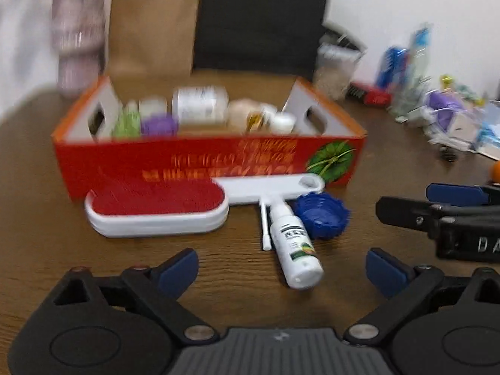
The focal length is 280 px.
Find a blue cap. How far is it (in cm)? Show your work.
Location: (322, 213)
Opposite edges: (310, 193), (337, 236)
Size in pixels = √((337 − 310)² + (236 − 193)²) = 51 px
Real size ≈ 5.1 cm
Depth = focal length × real size / size in pixels = 280 × 5.1 / 51 = 28.0 cm
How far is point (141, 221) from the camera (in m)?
0.206
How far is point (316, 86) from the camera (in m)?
0.617
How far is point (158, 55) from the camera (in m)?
0.504
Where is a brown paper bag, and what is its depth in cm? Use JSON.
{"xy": [153, 8], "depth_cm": 45.6}
